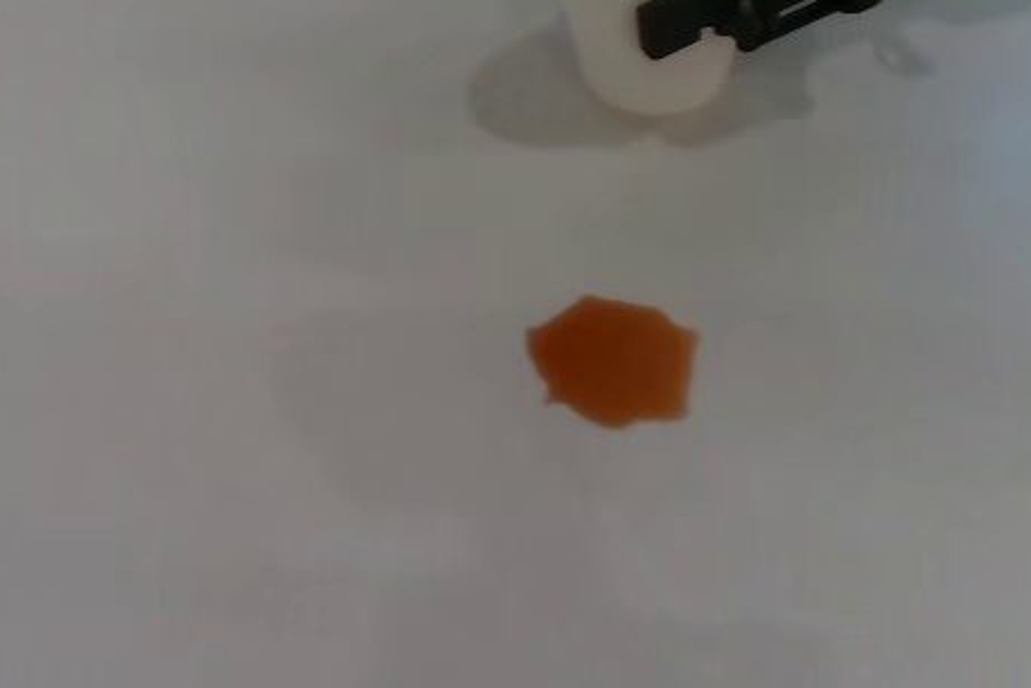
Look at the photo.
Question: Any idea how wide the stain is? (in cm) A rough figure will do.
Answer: about 5 cm

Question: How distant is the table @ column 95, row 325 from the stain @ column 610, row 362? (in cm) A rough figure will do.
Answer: about 15 cm

